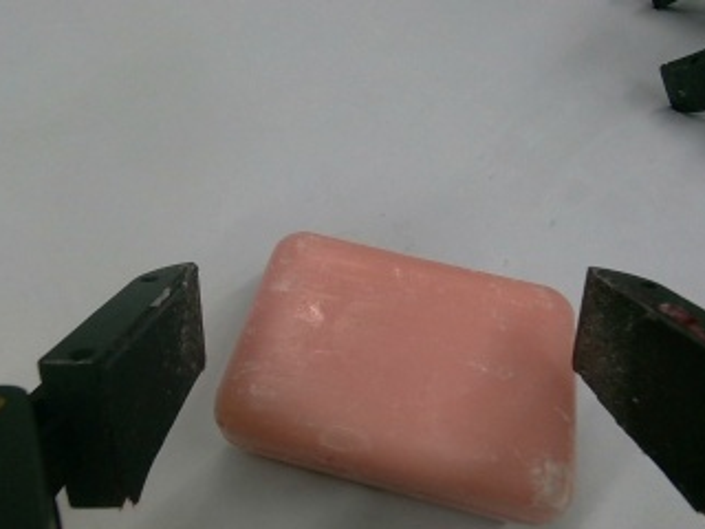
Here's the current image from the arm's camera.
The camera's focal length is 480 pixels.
The picture puts the pink soap bar at x=397, y=389 at a depth of 10.0 centimeters.
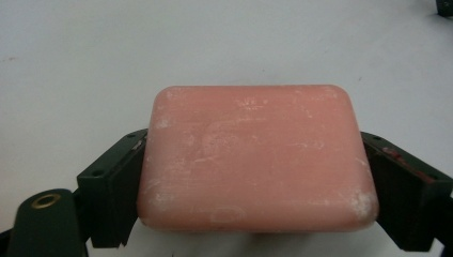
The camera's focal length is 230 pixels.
The picture puts the pink soap bar at x=255, y=164 at a depth of 7.2 centimeters.
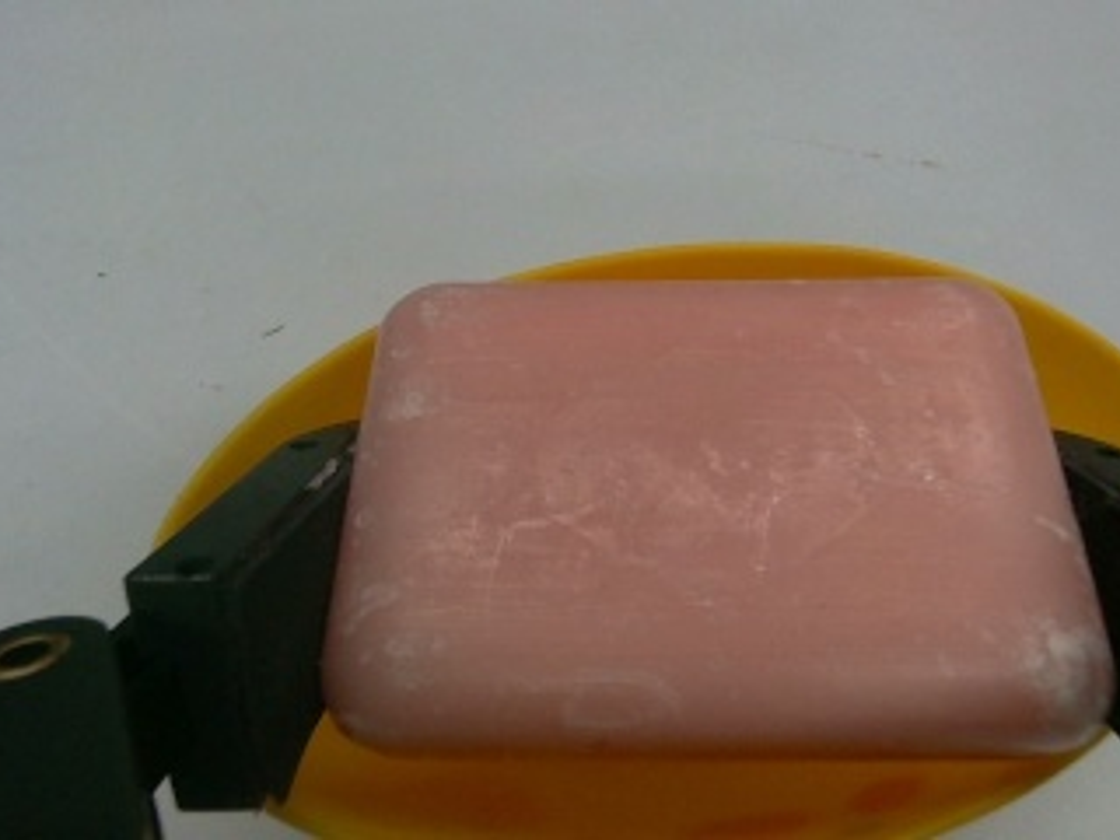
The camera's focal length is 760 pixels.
The picture puts the pink soap bar at x=712, y=537 at a depth of 7.2 centimeters.
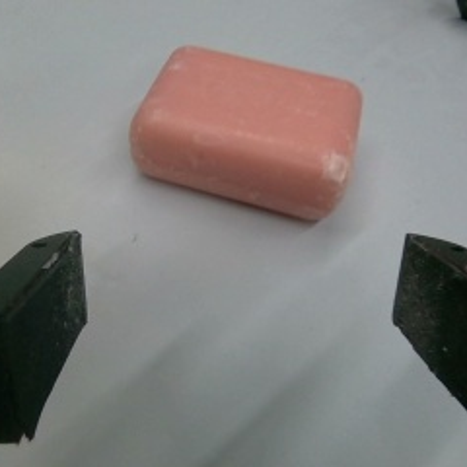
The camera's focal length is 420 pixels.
The picture puts the pink soap bar at x=246, y=125 at a depth of 14.1 centimeters.
